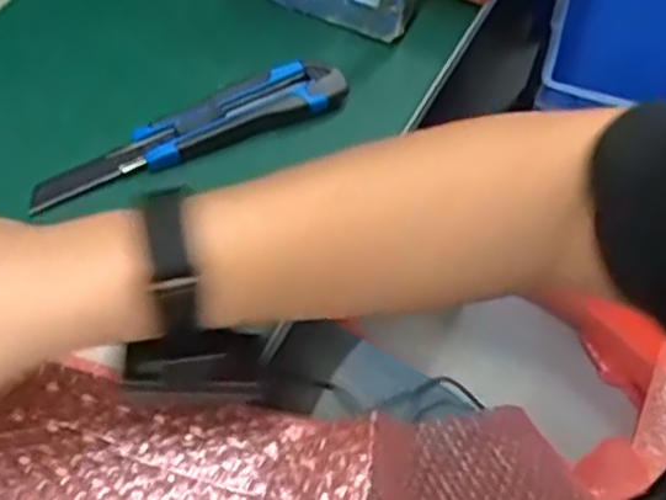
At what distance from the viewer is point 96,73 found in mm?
521

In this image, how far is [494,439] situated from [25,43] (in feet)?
1.327

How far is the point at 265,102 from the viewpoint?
506 mm

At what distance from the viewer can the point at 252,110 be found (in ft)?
1.650

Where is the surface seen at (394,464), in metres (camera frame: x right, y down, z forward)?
(0.035, 0.122, 0.450)

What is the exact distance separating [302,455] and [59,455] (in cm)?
11.5

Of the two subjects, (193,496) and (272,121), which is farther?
(272,121)

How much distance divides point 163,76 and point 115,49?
3.7 cm

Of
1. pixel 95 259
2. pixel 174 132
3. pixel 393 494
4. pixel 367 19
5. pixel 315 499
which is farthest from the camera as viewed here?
pixel 367 19

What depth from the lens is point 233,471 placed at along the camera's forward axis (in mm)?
372

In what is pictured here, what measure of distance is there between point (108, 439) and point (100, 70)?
10.26 inches

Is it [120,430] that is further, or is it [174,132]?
[174,132]

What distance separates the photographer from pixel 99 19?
54.1 cm

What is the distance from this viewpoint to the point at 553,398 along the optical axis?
1.228m

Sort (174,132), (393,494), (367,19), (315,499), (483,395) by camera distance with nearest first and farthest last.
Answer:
(315,499), (393,494), (174,132), (367,19), (483,395)

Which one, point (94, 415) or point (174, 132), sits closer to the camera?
point (94, 415)

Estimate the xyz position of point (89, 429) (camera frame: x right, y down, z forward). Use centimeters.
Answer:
(-11.8, 8.6, 37.8)

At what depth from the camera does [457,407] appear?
0.585m

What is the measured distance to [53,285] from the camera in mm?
304

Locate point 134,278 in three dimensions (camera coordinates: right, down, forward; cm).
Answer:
(-7.7, 1.1, 30.6)

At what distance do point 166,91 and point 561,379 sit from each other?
2.830 feet

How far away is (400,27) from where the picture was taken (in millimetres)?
557

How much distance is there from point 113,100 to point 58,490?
0.266 m
